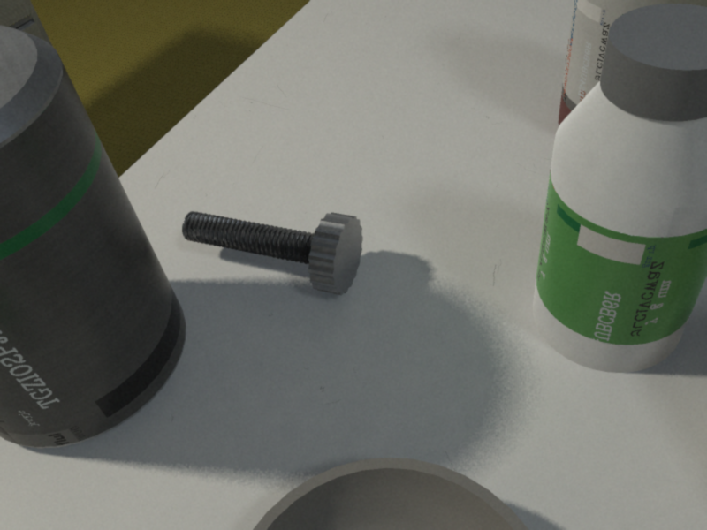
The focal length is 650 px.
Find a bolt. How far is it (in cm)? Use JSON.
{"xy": [324, 251], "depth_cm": 22.3}
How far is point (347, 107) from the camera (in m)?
0.324
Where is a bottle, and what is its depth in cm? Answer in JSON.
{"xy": [629, 198], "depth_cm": 15.7}
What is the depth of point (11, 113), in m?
0.145
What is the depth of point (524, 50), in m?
0.341
